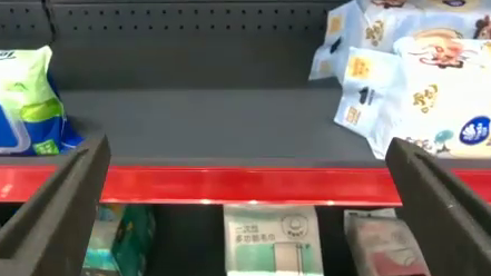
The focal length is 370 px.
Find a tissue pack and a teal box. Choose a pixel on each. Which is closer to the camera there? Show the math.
Tissue pack: pixel (474, 98), depth ≈ 29.6 cm
Teal box: pixel (124, 227), depth ≈ 60.2 cm
Compare the depths: 29.6 < 60.2
Answer: tissue pack
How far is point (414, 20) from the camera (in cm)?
39.2
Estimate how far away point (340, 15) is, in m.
0.422
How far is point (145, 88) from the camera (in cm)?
48.1
